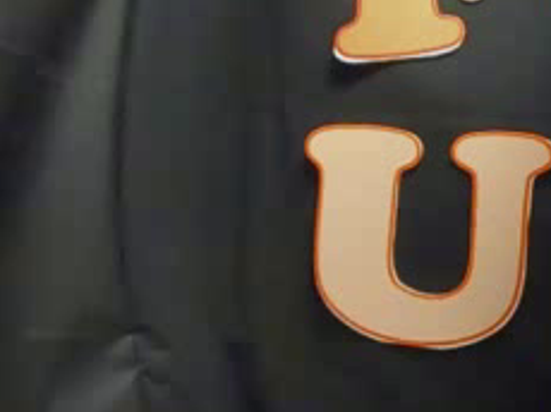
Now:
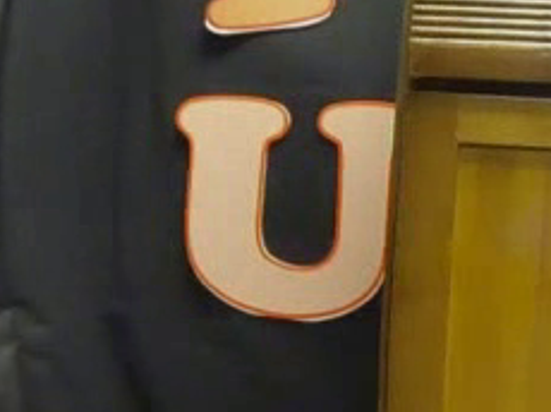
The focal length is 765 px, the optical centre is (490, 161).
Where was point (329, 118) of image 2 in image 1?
[463, 148]
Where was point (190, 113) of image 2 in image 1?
[319, 142]
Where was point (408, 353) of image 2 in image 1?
out of view
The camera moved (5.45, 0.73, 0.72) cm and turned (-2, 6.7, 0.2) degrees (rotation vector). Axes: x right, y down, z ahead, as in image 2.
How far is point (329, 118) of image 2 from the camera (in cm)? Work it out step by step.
Match in image 1: (463, 148)
Lens distortion: too large to triangulate
Estimated depth ~ 92.0 cm
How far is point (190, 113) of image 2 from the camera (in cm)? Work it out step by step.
Match in image 1: (319, 142)
Lens distortion: too large to triangulate
Estimated depth ~ 92.7 cm
